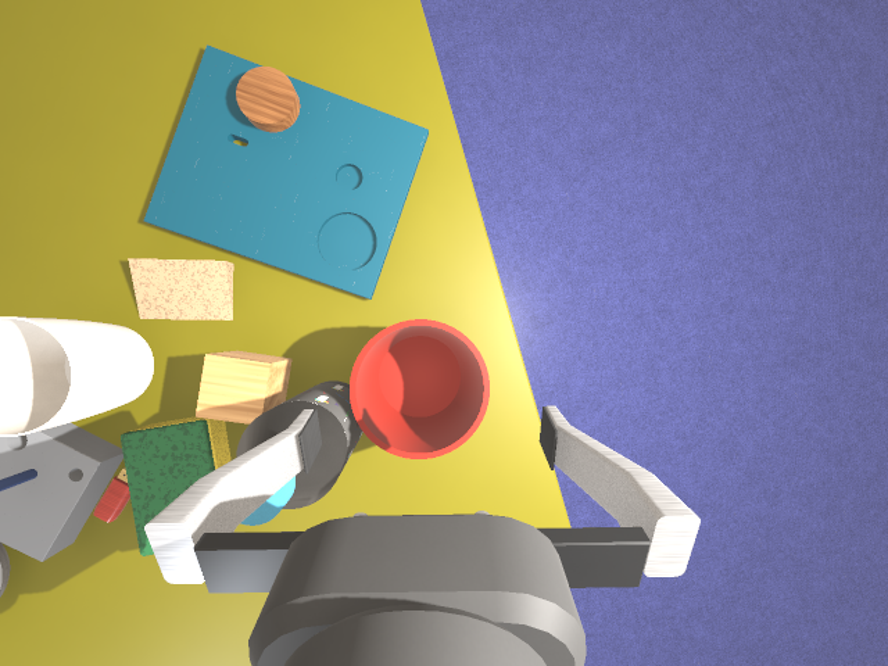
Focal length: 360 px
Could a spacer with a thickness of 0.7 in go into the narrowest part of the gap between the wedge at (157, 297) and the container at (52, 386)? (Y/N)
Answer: N
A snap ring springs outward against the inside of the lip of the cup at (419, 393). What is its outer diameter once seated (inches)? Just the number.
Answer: 3.5
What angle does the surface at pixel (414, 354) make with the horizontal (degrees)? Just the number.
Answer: 0
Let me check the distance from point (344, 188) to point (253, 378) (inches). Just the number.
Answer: 7.1
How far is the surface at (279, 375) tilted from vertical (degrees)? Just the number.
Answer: 0
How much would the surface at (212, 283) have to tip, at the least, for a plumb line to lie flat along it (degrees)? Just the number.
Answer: 75
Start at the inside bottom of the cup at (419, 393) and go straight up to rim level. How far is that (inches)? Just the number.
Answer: 2.8
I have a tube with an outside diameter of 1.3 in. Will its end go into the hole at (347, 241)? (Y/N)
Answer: Y
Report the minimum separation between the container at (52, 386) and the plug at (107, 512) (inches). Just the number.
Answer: 2.1
